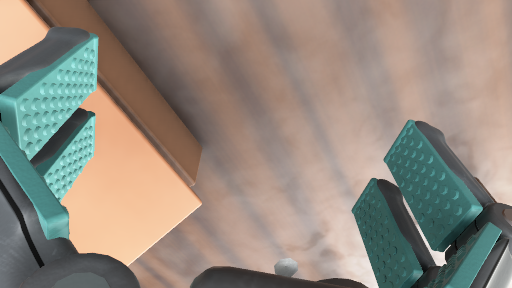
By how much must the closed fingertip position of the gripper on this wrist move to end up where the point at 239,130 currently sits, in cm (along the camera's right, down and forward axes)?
(-0.9, -0.8, 13.8)

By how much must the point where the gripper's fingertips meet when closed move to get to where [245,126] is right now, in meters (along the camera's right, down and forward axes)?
(-0.004, -0.011, 0.136)

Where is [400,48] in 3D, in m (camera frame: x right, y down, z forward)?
(0.098, -0.065, 0.236)

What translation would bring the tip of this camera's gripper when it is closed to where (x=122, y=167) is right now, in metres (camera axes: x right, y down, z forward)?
(-0.071, 0.016, 0.059)

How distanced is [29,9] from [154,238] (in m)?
0.139

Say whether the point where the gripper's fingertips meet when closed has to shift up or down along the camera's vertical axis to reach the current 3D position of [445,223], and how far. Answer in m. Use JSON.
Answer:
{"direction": "down", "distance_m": 0.026}

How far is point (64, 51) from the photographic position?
0.319 feet

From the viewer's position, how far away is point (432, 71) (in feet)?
0.807

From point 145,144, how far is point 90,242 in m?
0.065

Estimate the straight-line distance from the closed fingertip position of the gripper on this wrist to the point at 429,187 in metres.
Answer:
0.066

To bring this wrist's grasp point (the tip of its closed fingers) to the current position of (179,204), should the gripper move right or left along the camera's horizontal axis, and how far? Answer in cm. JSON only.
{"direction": "left", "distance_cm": 4.4}

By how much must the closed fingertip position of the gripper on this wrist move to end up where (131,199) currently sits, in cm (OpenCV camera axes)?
(-6.9, 3.5, 6.7)

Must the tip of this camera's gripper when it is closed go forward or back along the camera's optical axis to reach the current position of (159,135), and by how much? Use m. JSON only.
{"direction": "forward", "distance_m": 0.094}

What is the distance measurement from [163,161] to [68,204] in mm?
55

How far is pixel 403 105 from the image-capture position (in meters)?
0.262

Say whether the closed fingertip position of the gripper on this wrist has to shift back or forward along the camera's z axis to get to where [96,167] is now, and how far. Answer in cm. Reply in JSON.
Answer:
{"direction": "forward", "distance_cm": 5.3}

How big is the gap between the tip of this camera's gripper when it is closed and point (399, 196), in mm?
66

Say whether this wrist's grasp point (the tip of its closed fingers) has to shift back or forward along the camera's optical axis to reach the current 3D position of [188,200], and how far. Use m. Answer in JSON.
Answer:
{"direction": "forward", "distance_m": 0.084}

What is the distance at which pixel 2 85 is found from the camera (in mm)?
80

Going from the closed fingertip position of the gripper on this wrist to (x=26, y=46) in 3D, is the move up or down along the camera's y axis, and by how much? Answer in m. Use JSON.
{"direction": "up", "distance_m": 0.041}
